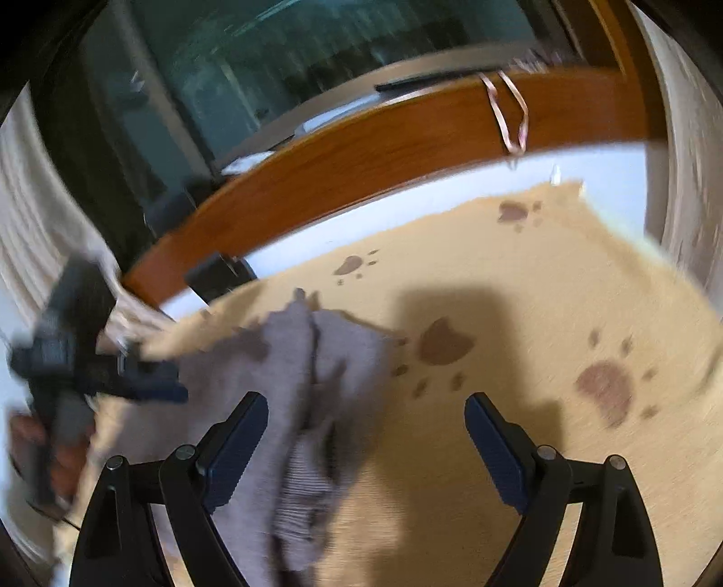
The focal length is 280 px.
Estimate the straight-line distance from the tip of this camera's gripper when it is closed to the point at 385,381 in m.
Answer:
0.069

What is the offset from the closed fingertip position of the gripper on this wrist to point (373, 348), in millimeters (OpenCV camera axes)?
(4, -15, 63)

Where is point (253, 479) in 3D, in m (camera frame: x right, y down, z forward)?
(-0.076, 0.110, 0.155)

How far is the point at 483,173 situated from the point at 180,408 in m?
0.477

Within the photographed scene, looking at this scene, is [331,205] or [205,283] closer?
[331,205]

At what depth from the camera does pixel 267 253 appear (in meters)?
0.428

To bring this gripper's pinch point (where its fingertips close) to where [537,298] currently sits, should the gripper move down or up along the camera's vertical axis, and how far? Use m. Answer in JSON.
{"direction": "up", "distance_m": 0.050}

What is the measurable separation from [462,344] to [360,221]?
0.254 meters

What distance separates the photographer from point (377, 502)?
13.2 centimetres

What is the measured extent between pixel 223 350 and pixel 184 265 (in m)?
0.276

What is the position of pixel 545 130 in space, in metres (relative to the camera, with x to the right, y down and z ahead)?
(0.226, -0.235, 0.236)

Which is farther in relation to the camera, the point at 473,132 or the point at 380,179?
the point at 380,179

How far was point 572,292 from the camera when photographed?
0.555 ft

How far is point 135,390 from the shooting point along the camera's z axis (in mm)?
192

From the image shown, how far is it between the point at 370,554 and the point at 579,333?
0.608ft

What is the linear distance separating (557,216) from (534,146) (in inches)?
4.34

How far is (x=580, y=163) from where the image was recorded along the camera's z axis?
0.832 feet

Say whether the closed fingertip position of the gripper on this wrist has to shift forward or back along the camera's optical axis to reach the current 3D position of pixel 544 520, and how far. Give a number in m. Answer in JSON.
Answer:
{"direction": "back", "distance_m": 0.088}

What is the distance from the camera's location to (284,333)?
0.908 feet

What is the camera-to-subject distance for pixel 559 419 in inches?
4.66

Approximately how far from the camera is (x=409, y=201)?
0.347 m

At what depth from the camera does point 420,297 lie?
0.811 feet

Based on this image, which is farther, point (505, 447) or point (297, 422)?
point (297, 422)

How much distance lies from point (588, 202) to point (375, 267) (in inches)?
10.80

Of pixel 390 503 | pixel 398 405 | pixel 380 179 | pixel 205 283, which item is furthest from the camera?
pixel 205 283

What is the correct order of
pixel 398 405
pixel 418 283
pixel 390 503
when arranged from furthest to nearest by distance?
pixel 418 283 → pixel 398 405 → pixel 390 503

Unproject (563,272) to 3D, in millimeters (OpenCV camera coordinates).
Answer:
(164, -37, 187)
